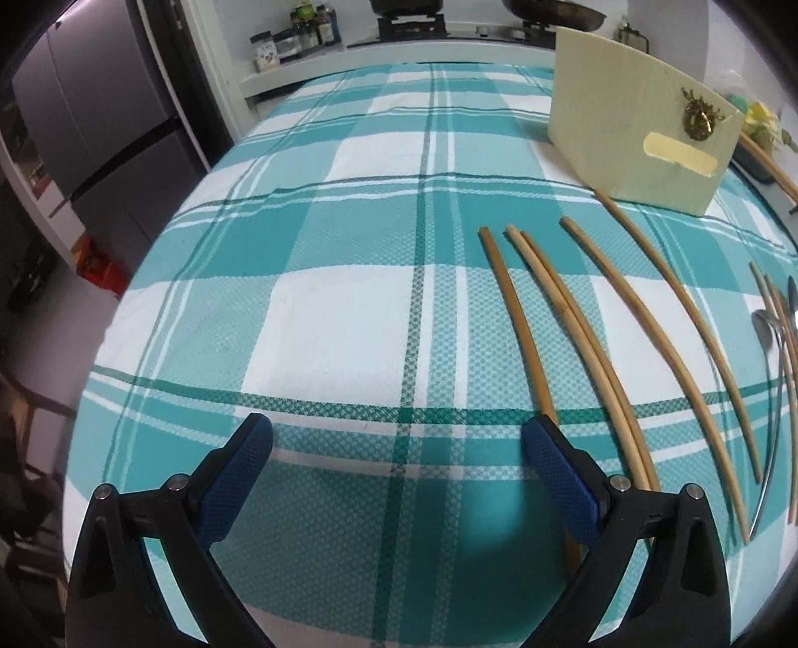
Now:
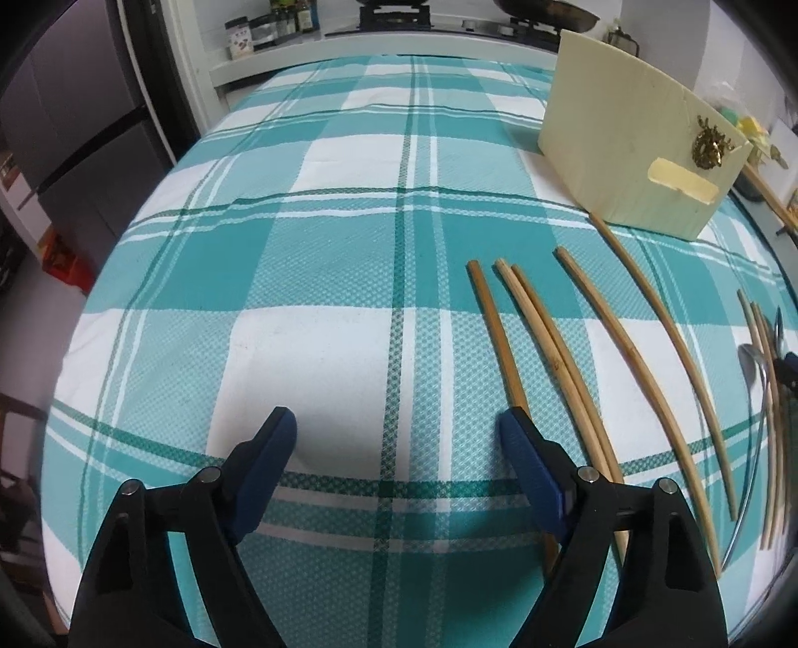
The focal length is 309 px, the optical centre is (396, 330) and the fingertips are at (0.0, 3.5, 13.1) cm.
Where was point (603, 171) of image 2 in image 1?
[603, 150]
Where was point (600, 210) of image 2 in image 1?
[605, 188]
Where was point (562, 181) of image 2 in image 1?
[570, 165]
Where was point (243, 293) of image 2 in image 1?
[283, 260]
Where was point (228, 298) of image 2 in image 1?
[269, 265]
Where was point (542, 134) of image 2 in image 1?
[550, 125]
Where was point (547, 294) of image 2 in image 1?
[553, 255]
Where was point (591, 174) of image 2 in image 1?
[593, 154]
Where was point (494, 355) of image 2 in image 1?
[504, 301]
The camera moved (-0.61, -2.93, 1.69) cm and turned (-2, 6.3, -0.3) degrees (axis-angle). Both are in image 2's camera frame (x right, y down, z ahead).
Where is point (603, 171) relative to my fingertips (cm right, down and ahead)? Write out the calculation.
Same point in image 1: (603, 150)
Lens distortion: too large to triangulate
Depth by eye: about 15.1 cm
Right of the camera: about 13.8 cm
Down from the camera: about -10.6 cm
Offset = (right, down, depth) - fingertips = (13.8, -10.6, 15.1) - (0.0, 3.5, 13.1) = (13.8, -14.1, 2.0) cm
Would closing now pinch that exact spot? no
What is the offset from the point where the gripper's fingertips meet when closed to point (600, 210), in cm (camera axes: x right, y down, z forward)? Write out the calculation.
Same point in image 1: (605, 188)
Lens distortion: too large to triangulate
Depth by eye: about 17.2 cm
Right of the camera: about 14.5 cm
Down from the camera: about -8.5 cm
Offset = (right, down, depth) - fingertips = (14.5, -8.5, 17.2) - (0.0, 3.5, 13.1) = (14.5, -12.0, 4.1) cm
Would closing now pinch that exact spot? no
